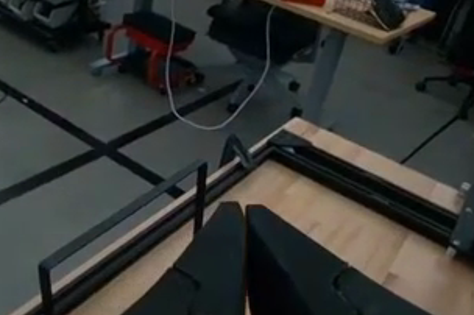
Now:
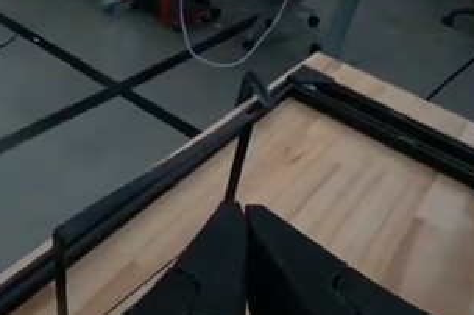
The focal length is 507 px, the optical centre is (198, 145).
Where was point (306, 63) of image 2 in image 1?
[285, 127]
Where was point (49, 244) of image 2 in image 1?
[36, 298]
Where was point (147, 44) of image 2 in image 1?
[133, 106]
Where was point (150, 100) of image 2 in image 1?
[136, 161]
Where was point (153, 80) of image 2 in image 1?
[139, 141]
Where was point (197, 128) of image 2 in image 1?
[181, 189]
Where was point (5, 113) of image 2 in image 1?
out of view
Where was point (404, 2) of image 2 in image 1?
[380, 69]
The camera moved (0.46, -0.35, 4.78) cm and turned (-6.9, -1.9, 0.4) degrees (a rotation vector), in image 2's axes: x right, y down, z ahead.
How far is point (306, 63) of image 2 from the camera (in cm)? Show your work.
Same point in image 1: (285, 127)
Lens distortion: small
Without the rotation = (285, 127) rotated by (6.9, 1.9, -0.4) degrees = (303, 64)
Parallax in x = 303 − 306 = -3 px, too small to triangulate
Depth ≈ 91.8 cm
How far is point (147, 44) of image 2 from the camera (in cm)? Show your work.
Same point in image 1: (133, 106)
Lens distortion: small
Without the rotation = (133, 106) rotated by (6.9, 1.9, -0.4) degrees = (149, 44)
Parallax in x = 149 − 147 = 2 px, too small to triangulate
Depth ≈ 277.7 cm
